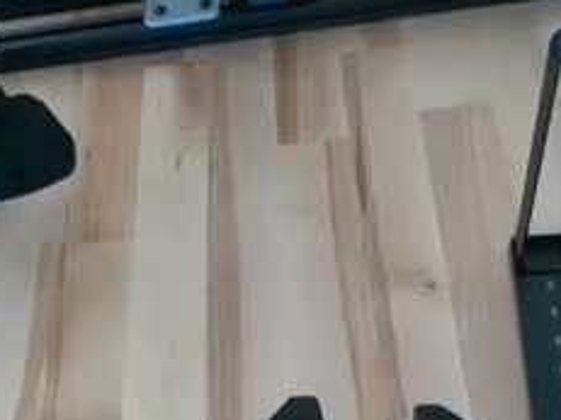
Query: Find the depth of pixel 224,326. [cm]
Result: 41.9 centimeters
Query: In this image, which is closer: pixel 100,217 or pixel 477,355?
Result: Pixel 477,355
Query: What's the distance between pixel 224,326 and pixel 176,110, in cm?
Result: 16.2 centimeters
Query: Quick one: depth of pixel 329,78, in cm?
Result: 51.2 centimeters
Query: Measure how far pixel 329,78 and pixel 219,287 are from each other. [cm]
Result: 16.1 centimeters
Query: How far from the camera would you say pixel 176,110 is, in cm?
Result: 51.6 centimeters
